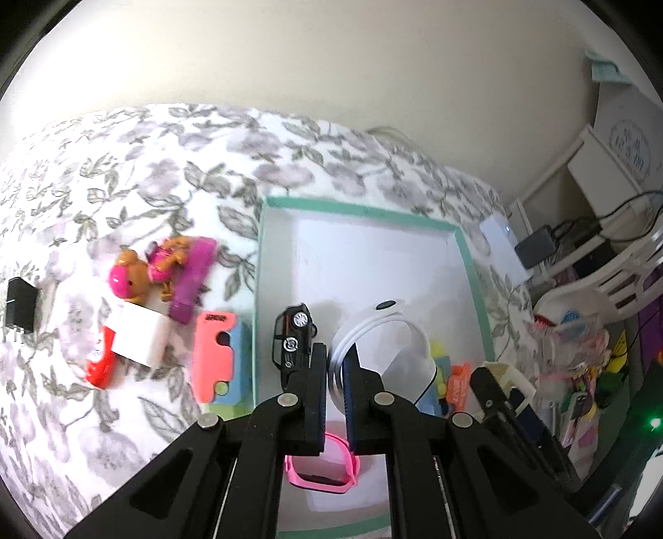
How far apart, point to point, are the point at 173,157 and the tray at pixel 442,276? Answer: 36.4 centimetres.
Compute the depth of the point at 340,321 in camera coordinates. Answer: 22.1 centimetres.
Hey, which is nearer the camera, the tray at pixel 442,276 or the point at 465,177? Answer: The tray at pixel 442,276.
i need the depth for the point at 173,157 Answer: 24.9 centimetres.
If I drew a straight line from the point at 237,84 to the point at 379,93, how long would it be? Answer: 23.6 centimetres.
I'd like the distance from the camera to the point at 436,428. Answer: 6.7 centimetres.
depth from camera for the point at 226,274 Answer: 21.4 centimetres.
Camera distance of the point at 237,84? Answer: 30.4 centimetres.
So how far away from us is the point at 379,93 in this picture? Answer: 32.3 centimetres.
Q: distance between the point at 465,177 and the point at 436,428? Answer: 47.4 centimetres.
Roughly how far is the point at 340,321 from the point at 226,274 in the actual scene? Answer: 10.9 centimetres.
